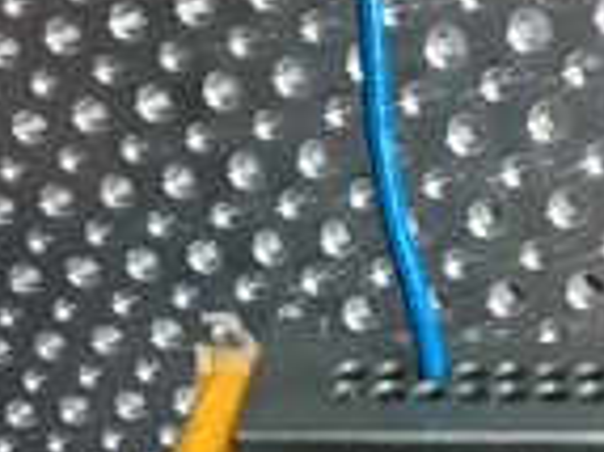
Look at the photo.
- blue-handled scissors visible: N
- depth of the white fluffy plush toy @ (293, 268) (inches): not in the image
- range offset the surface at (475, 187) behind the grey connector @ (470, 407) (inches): 7.0
